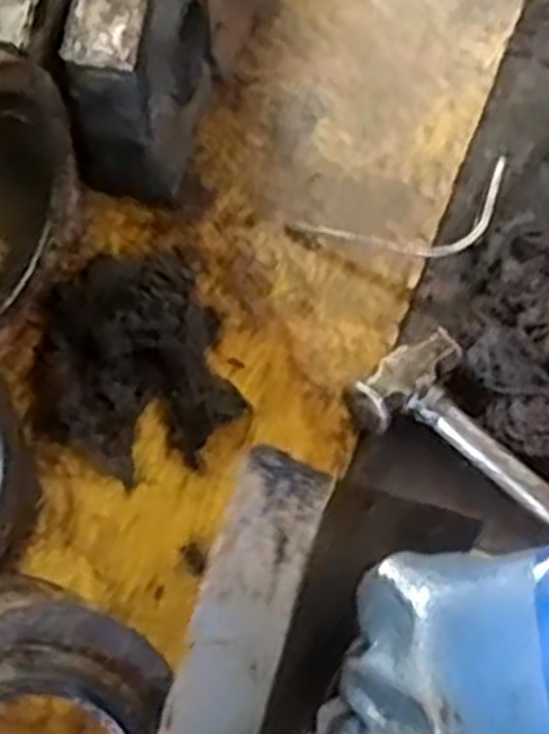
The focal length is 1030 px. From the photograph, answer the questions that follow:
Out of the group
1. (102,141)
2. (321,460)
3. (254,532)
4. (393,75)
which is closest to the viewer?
(254,532)

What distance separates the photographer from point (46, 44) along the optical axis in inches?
32.91

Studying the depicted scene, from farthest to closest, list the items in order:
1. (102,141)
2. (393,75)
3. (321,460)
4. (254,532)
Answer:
1. (393,75)
2. (102,141)
3. (321,460)
4. (254,532)

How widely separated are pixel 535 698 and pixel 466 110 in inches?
31.74

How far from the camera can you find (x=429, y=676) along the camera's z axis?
0.297 meters

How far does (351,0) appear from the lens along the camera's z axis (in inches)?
42.66

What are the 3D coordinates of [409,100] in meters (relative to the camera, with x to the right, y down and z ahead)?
(0.128, -0.251, 1.015)

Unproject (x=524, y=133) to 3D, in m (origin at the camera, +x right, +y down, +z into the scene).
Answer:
(0.236, -0.217, 0.997)

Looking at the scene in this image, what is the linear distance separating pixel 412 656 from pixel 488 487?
1.686 feet

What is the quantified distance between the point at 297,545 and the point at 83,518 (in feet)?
1.645

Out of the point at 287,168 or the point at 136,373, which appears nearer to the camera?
the point at 136,373

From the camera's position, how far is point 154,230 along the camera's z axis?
0.933 meters

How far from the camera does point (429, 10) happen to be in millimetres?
1072

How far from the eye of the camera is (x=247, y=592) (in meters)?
0.327

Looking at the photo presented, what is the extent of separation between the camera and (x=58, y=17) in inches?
33.12

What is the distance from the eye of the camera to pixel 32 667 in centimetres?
55.4

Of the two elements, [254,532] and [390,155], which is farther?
[390,155]

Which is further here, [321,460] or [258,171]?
[258,171]

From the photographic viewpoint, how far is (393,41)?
1.058 meters

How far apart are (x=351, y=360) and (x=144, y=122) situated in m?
0.256

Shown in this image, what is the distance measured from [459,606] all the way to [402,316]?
59.7 centimetres

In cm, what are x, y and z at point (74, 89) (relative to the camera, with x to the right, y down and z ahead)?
(-15.9, -21.7, 83.9)

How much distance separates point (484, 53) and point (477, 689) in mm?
866
